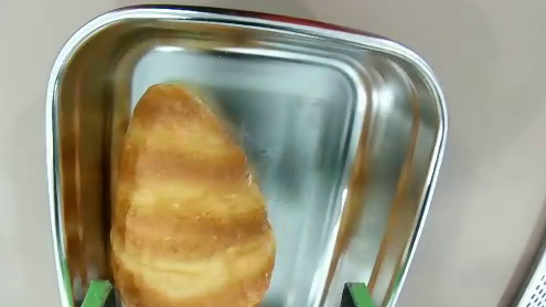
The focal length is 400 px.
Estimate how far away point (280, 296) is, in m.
0.20
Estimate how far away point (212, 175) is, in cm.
14.1
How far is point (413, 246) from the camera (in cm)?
13.2
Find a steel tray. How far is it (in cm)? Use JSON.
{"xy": [336, 112], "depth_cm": 16.5}
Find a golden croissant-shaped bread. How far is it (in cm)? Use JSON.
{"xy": [192, 236], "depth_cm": 14.0}
